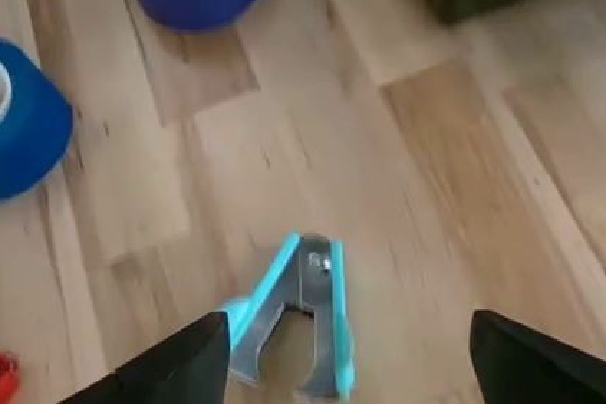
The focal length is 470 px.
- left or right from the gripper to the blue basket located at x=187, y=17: left
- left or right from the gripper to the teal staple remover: left
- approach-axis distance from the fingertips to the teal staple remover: 4.4 centimeters
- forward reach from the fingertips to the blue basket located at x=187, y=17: 12.1 centimeters
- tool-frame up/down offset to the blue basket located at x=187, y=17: 7.9 centimeters up
